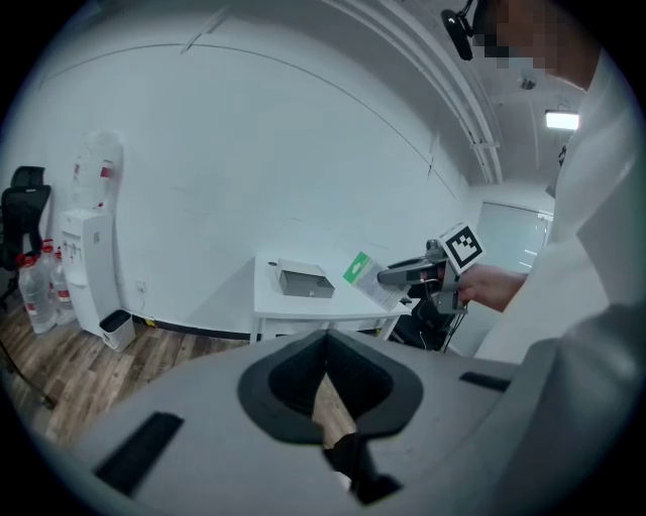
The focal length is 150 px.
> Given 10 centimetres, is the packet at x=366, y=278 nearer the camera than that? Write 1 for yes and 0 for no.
0
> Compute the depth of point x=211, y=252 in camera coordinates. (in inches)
31.8 inches
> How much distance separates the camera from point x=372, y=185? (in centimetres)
114.3 centimetres
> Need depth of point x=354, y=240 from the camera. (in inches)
48.0 inches
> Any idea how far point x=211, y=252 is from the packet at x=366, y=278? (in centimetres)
93.0 centimetres
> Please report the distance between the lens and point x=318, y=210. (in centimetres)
102.1 centimetres
